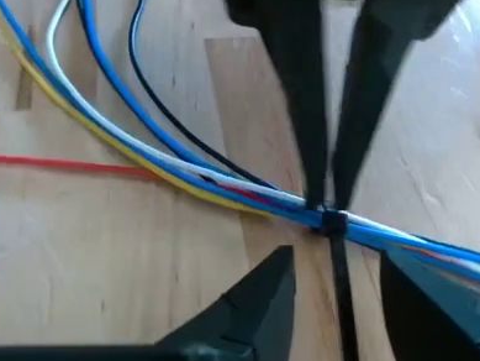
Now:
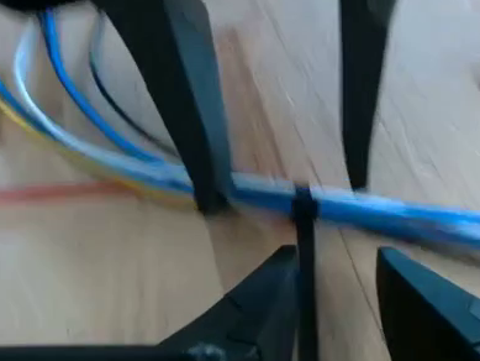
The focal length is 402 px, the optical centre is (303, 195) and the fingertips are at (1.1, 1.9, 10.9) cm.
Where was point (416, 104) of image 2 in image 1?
[429, 142]
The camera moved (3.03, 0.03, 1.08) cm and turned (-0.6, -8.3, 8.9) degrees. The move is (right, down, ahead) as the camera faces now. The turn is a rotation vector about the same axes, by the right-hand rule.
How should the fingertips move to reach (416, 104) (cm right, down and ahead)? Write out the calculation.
Same point in image 1: (429, 142)
Lens distortion: small
Corrected for the turn = (429, 142) rotated by (0.6, 8.3, -8.9) degrees = (486, 110)
Parallax in x = 486 − 416 = 70 px
Pixels from centre = 486 − 303 = 183 px
Depth = (focal length × move right − pixels from centre × move ahead) / parallax = (402 × 3.03 − 183 × 1.08) / 70 = (1218.06 − 197.64) / 70 = 1020.42 / 70 = 14.6 cm
Right of the camera = (x − centre x) × depth / focal length = (416 − 303) × 14.6 / 402 = 4.1 cm
Down from the camera = (y − centre y) × depth / focal length = (104 − 195) × 14.6 / 402 = -3.3 cm
Offset = (right, down, depth) − fingertips = (4.1, -3.3, 14.6) − (1.1, 1.9, 10.9) = (3.0, -5.2, 3.7) cm
Is that point where the fingertips would close? no
